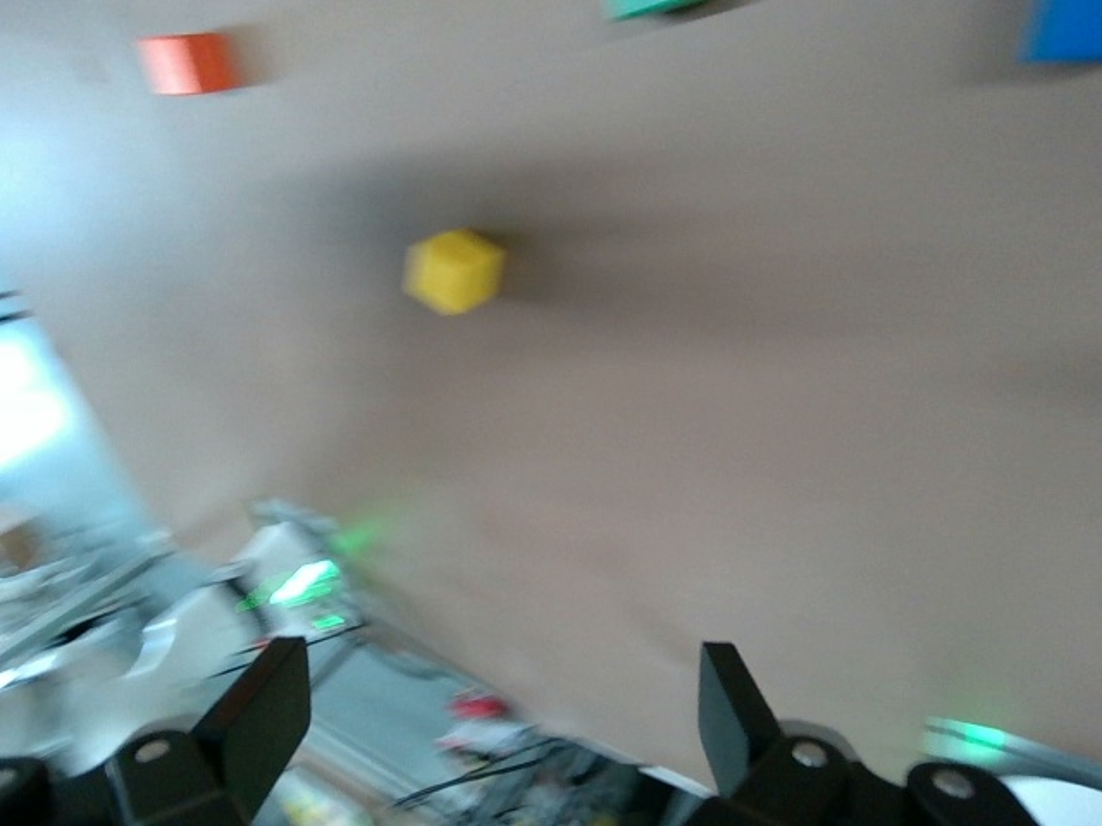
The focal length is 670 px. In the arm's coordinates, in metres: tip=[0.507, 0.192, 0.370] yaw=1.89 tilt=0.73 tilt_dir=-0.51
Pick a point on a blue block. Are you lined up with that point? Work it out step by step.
Blue block: at (1064, 35)
Spot straight below the gripper: (850, 239)
Gap right in the image: about 0.074 m
Gap up in the image: about 0.118 m
Image right, in the arm's axes = (cos(yaw), sin(yaw)) = (cos(1.89), sin(1.89)) = (-0.314, 0.949)
Image up, in the arm's axes = (-sin(yaw), cos(yaw)) = (-0.949, -0.314)
Move = gap right * image right + gap up * image up = 0.074 * (-0.314, 0.949) + 0.118 * (-0.949, -0.314) = (-0.135, 0.033) m
Goal = tip + move = (0.507, 0.192) + (-0.135, 0.033) = (0.372, 0.225) m
Distance to move = sqrt((-0.135)^2 + 0.033^2) = 0.139 m
Lined up (within 0.02 m)? 0.139 >= 0.02, so no
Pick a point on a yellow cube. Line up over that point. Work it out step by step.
Yellow cube: at (453, 271)
Spot straight below the gripper: (850, 239)
Gap right in the image: about -0.283 m
Gap up in the image: about -0.060 m
Image right, in the arm's axes = (cos(yaw), sin(yaw)) = (cos(1.89), sin(1.89)) = (-0.314, 0.949)
Image up, in the arm's axes = (-sin(yaw), cos(yaw)) = (-0.949, -0.314)
Move = gap right * image right + gap up * image up = -0.283 * (-0.314, 0.949) + (-0.060) * (-0.949, -0.314) = (0.146, -0.250) m
Goal = tip + move = (0.507, 0.192) + (0.146, -0.250) = (0.653, -0.058) m
Distance to move = sqrt(0.146^2 + (-0.250)^2) = 0.290 m
Lined up before moving (within 0.02 m)? 0.290 >= 0.02, so no
